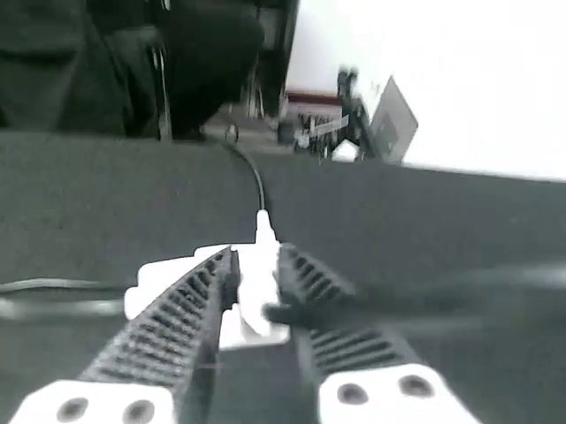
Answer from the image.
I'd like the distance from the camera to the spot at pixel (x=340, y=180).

0.295 meters or so.

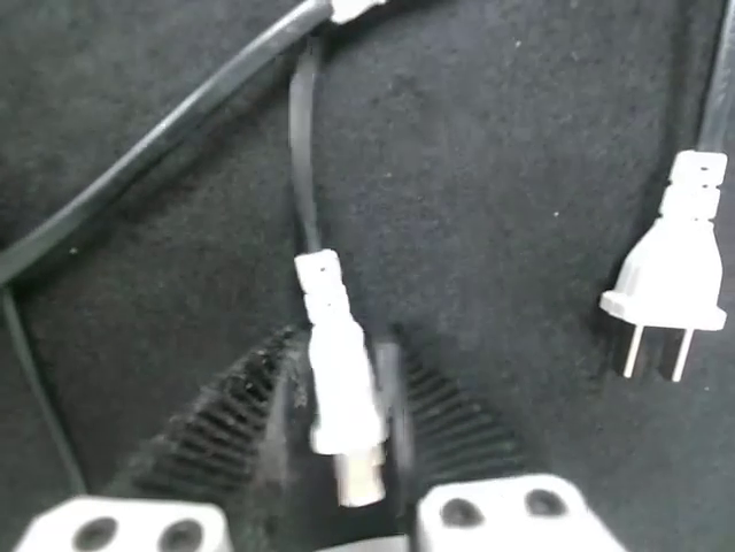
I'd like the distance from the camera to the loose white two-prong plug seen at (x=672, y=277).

0.118 meters or so.

